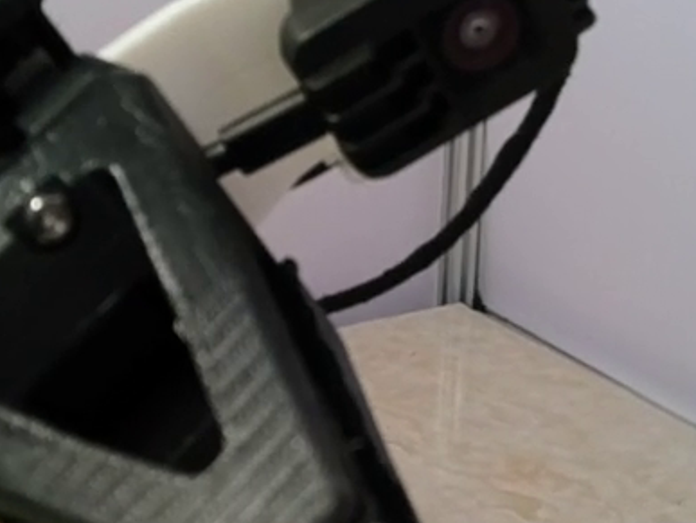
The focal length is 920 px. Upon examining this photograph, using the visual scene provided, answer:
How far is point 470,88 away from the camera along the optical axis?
16.8 centimetres

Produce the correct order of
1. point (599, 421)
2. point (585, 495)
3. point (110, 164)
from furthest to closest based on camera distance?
point (599, 421) > point (585, 495) > point (110, 164)

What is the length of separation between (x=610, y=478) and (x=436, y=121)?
0.528 m

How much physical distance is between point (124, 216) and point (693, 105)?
2.223 ft

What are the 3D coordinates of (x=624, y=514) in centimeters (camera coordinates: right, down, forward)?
(18.7, 16.9, 59.0)

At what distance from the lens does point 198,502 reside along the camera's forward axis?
0.091 metres

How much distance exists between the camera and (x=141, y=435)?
13.5cm

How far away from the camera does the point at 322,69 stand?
158 millimetres

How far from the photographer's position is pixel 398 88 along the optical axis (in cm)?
16.4

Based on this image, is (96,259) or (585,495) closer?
(96,259)

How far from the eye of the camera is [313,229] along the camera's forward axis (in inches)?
36.09

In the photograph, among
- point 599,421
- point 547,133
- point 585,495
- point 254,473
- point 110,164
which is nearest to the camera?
point 254,473

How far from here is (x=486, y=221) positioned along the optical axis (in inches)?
38.62

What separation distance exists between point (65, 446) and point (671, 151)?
722mm

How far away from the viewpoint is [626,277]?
80.9 centimetres

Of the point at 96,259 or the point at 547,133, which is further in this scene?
the point at 547,133

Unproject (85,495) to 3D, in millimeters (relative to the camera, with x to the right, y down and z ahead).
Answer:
(-29, 25, 95)

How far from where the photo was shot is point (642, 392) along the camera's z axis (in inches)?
31.93

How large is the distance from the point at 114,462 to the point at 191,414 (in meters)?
0.040

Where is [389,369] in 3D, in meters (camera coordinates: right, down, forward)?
(0.037, 0.095, 0.807)

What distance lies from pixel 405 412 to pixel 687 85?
0.350 metres

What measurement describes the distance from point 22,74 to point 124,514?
0.260ft
